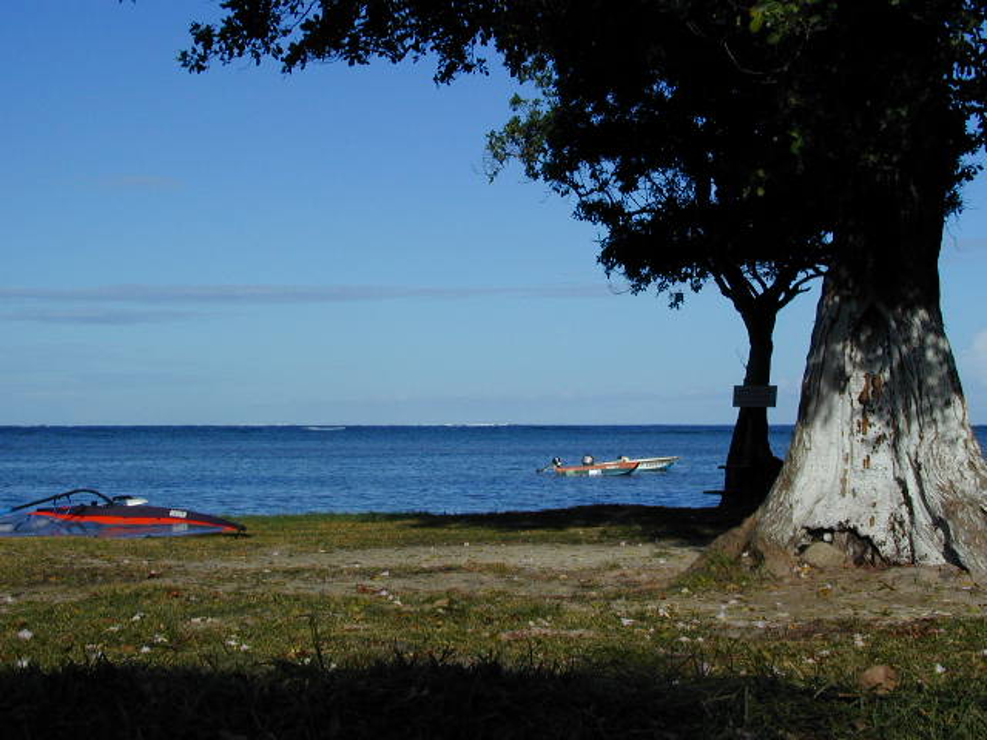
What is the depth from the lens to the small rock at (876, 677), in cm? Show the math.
Opposite edges: (858, 679), (898, 679)
Real size across the view ≈ 21.0 cm
Size in the image = 898 - 858 = 40 px
Focal length ≈ 1220 px
Depth = focal length × real size / size in the image = 1220 × 21.0 / 40 = 640.5 cm
